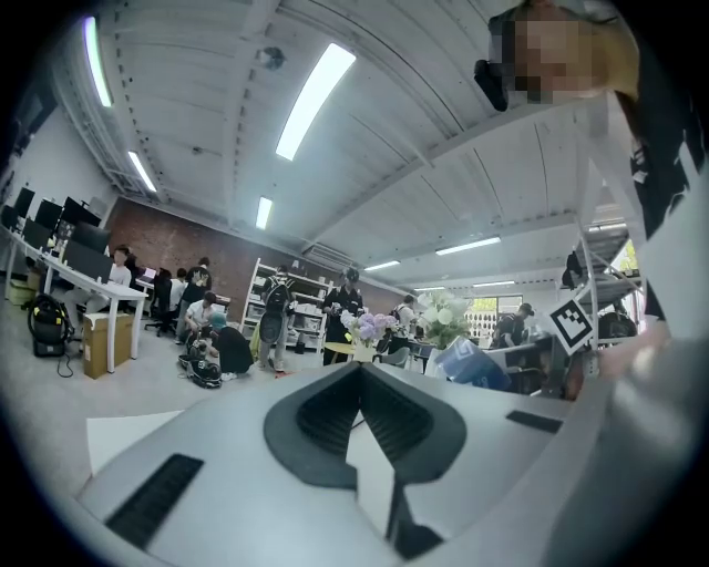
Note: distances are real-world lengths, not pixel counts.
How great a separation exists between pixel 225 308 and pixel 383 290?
4.534 m

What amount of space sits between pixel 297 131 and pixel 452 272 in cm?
509.1

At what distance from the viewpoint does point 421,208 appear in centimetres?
248.4

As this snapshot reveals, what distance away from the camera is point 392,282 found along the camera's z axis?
5.523 metres

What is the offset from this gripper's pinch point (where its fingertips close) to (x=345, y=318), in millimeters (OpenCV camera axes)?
(-52, 74, 478)

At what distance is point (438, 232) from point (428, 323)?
121.70 inches

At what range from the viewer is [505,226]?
2.301 m

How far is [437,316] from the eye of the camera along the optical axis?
415 millimetres

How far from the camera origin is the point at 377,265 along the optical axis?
14.364 feet

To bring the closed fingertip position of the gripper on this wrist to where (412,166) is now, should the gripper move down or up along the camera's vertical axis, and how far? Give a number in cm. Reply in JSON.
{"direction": "up", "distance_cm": 141.4}

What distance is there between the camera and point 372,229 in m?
3.373

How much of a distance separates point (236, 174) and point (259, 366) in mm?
3080

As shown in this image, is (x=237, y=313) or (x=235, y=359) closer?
(x=235, y=359)

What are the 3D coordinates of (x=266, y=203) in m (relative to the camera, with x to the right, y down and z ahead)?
(-1.411, -1.239, 2.272)

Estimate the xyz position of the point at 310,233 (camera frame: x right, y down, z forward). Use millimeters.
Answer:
(-1134, -1213, 3906)

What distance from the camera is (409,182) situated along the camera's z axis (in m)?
2.010

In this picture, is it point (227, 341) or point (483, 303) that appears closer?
point (227, 341)

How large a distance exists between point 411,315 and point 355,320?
288.7 centimetres

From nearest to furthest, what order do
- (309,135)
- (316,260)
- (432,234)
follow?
(309,135), (432,234), (316,260)

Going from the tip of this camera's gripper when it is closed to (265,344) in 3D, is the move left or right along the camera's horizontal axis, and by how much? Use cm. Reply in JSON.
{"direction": "left", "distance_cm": 138.5}

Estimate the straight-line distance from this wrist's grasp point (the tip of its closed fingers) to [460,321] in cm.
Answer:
46.0

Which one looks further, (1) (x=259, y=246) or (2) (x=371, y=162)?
(1) (x=259, y=246)

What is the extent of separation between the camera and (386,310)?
17.704 ft

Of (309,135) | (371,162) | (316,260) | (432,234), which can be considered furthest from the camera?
(316,260)

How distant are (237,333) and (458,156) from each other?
134.65 inches

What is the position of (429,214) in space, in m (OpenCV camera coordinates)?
(1.206, -1.152, 2.569)

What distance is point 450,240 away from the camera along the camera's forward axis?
3209 millimetres
